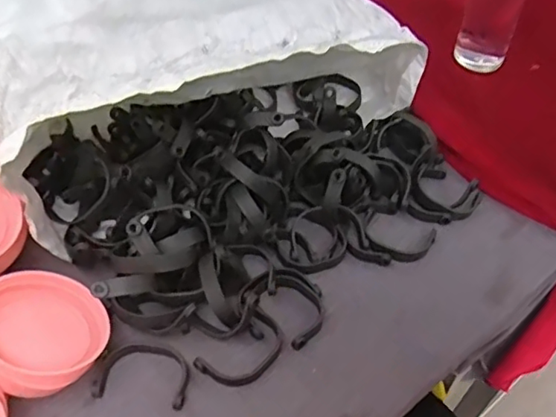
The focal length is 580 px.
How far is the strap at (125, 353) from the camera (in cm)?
48.4
